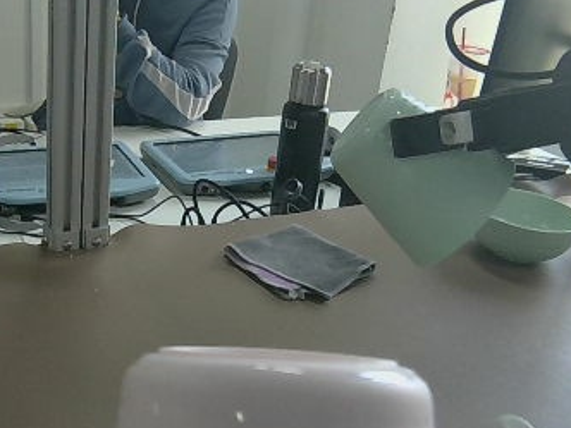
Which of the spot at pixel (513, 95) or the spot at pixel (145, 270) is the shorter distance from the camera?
The spot at pixel (513, 95)
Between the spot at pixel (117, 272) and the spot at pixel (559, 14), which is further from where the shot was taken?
The spot at pixel (559, 14)
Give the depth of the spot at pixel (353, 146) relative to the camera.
17.4 inches
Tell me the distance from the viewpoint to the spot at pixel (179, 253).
34.5 inches
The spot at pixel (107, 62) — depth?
30.9 inches
